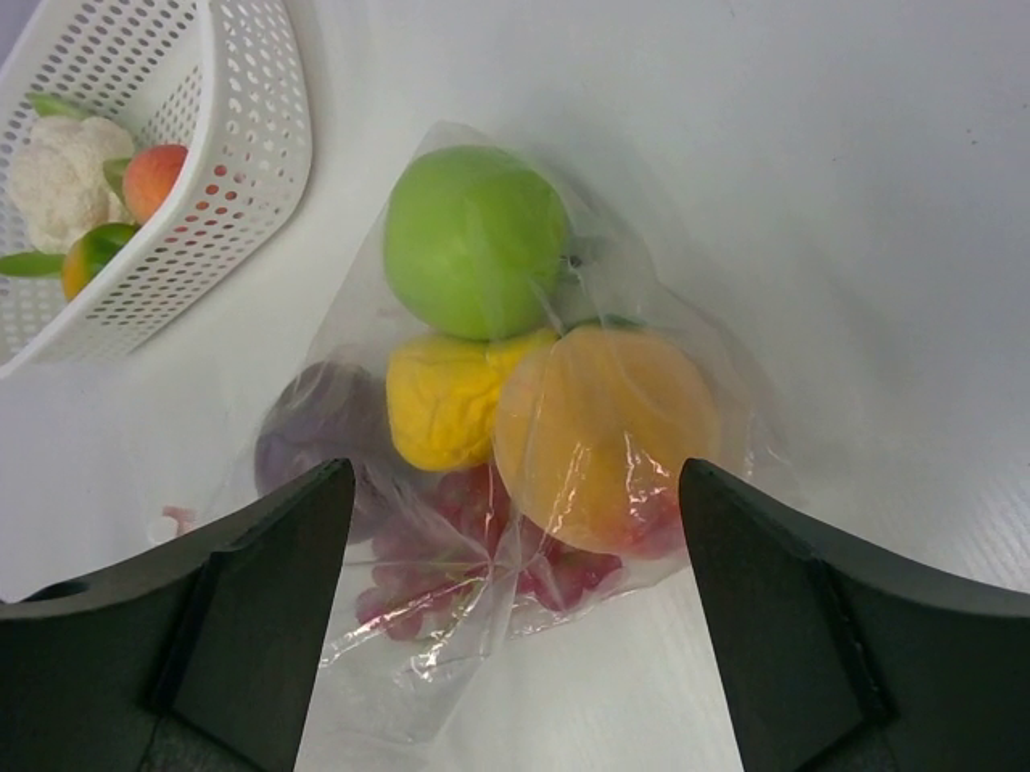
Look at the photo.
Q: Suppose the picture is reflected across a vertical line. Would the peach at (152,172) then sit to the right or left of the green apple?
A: Right
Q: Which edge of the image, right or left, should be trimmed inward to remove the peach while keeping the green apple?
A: Left
